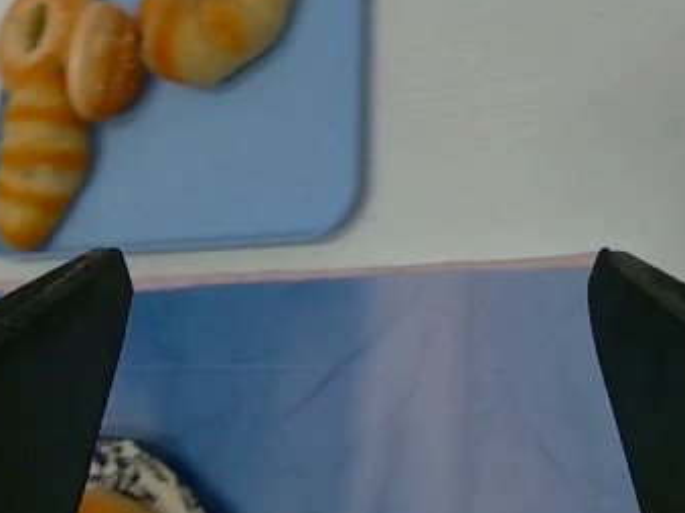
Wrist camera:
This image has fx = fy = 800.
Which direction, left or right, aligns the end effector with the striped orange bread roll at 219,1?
left
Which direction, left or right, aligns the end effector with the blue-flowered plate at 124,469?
left
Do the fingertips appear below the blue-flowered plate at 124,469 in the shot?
no
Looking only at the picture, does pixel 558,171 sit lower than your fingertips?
no
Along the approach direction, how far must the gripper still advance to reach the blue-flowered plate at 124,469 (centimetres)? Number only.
8.4
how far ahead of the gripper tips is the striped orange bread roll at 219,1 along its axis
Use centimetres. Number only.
31.7
